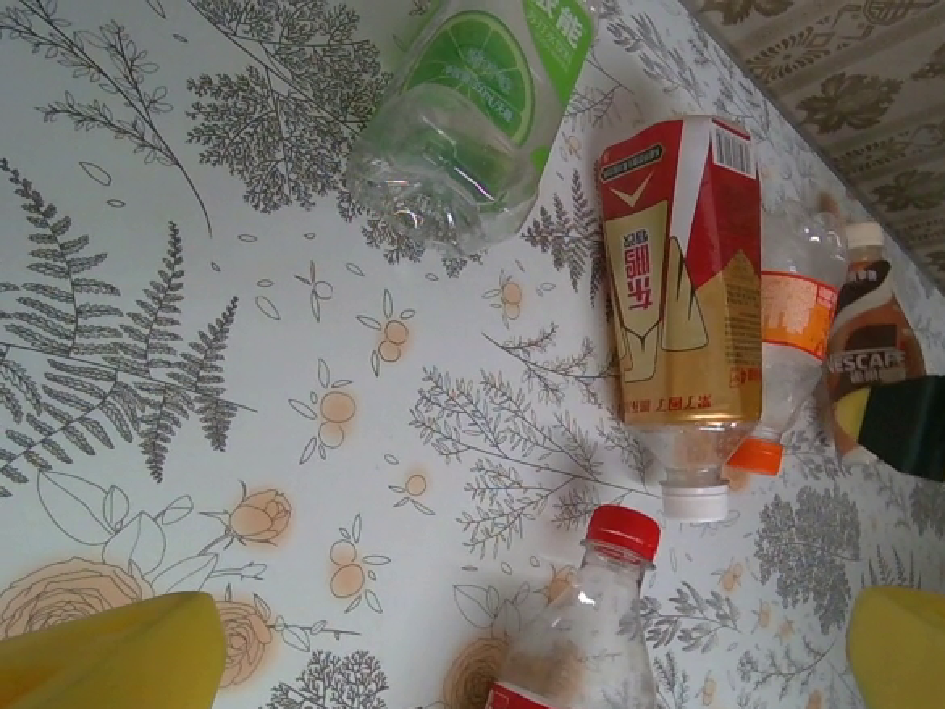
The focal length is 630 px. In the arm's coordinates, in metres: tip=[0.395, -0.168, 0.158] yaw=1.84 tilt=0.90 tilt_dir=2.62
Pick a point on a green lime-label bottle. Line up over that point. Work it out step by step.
Green lime-label bottle: pixel (477, 112)
Spot straight below the gripper: (237, 544)
Error right in the image: about 0.049 m
Error up in the image: about 0.136 m
Image right, in the arm's axes = (cos(yaw), sin(yaw)) = (cos(1.84), sin(1.84)) = (-0.266, 0.964)
Image up, in the arm's axes = (-sin(yaw), cos(yaw)) = (-0.964, -0.266)
Move = error right * image right + error up * image up = 0.049 * (-0.266, 0.964) + 0.136 * (-0.964, -0.266) = (-0.144, 0.011) m
Target = tip + move = (0.395, -0.168) + (-0.144, 0.011) = (0.251, -0.157) m
Length of the move = sqrt((-0.144)^2 + 0.011^2) = 0.144 m
Lined up to begin with (within 0.02 m)? 0.144 >= 0.02, so no
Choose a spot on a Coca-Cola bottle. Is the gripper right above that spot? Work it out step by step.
Coca-Cola bottle: pixel (566, 680)
Spot straight below the gripper: (237, 544)
Error right in the image: about 0.104 m
Error up in the image: about -0.054 m
Image right, in the arm's axes = (cos(yaw), sin(yaw)) = (cos(1.84), sin(1.84)) = (-0.266, 0.964)
Image up, in the arm's axes = (-sin(yaw), cos(yaw)) = (-0.964, -0.266)
Move = error right * image right + error up * image up = 0.104 * (-0.266, 0.964) + (-0.054) * (-0.964, -0.266) = (0.024, 0.115) m
Target = tip + move = (0.395, -0.168) + (0.024, 0.115) = (0.419, -0.053) m
Length of the move = sqrt(0.024^2 + 0.115^2) = 0.117 m
Lined up (within 0.02 m)? 0.117 >= 0.02, so no
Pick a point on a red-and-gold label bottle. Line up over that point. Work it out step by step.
Red-and-gold label bottle: pixel (680, 307)
Spot straight below the gripper: (237, 544)
Error right in the image: about 0.163 m
Error up in the image: about 0.092 m
Image right, in the arm's axes = (cos(yaw), sin(yaw)) = (cos(1.84), sin(1.84)) = (-0.266, 0.964)
Image up, in the arm's axes = (-sin(yaw), cos(yaw)) = (-0.964, -0.266)
Move = error right * image right + error up * image up = 0.163 * (-0.266, 0.964) + 0.092 * (-0.964, -0.266) = (-0.132, 0.133) m
Target = tip + move = (0.395, -0.168) + (-0.132, 0.133) = (0.263, -0.035) m
Length of the move = sqrt((-0.132)^2 + 0.133^2) = 0.187 m
Lined up to begin with (within 0.02 m)? 0.187 >= 0.02, so no
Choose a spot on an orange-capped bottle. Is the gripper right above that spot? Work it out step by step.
Orange-capped bottle: pixel (792, 348)
Spot straight below the gripper: (237, 544)
Error right in the image: about 0.271 m
Error up in the image: about 0.087 m
Image right, in the arm's axes = (cos(yaw), sin(yaw)) = (cos(1.84), sin(1.84)) = (-0.266, 0.964)
Image up, in the arm's axes = (-sin(yaw), cos(yaw)) = (-0.964, -0.266)
Move = error right * image right + error up * image up = 0.271 * (-0.266, 0.964) + 0.087 * (-0.964, -0.266) = (-0.156, 0.238) m
Target = tip + move = (0.395, -0.168) + (-0.156, 0.238) = (0.239, 0.070) m
Length of the move = sqrt((-0.156)^2 + 0.238^2) = 0.285 m
Lined up (within 0.02 m)? 0.285 >= 0.02, so no
